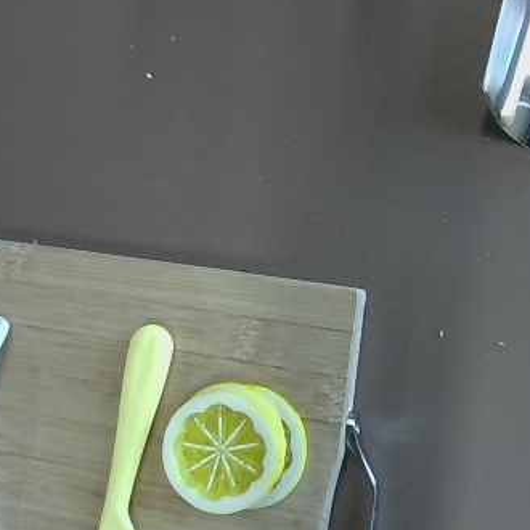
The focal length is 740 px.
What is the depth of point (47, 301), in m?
0.384
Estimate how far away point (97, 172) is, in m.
0.399
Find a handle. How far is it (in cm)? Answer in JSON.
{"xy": [151, 349], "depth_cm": 36.4}
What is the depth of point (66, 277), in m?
0.383
